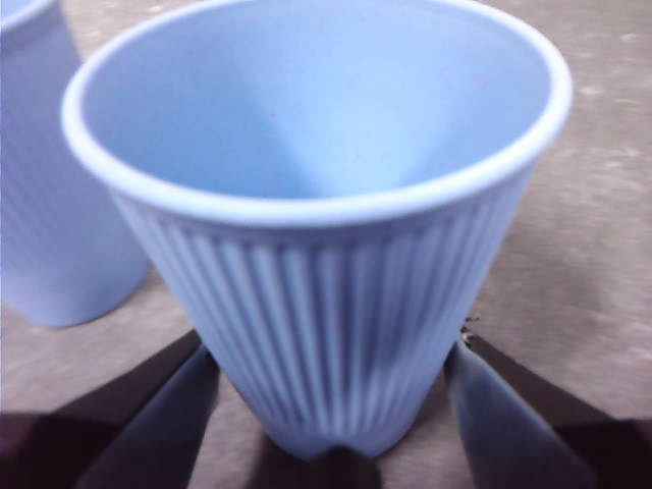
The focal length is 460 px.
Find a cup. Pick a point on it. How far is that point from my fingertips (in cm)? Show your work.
Where the fingertips would meet: at (333, 331), depth ≈ 13.4 cm
Cup: at (316, 163), depth ≈ 11.9 cm
Ahead = object depth - fingertip depth = 11.9 - 13.4 = -1.5 cm
Right of the fingertips ≈ -0.5 cm
Down from the fingertips ≈ -4.7 cm
Total distance = √(ahead² + right² + down²) = √((-1.5)² + (-0.5)² + (-4.7)²) = 5.0 cm
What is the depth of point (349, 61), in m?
0.104
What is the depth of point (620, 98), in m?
0.257
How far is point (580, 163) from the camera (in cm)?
22.0
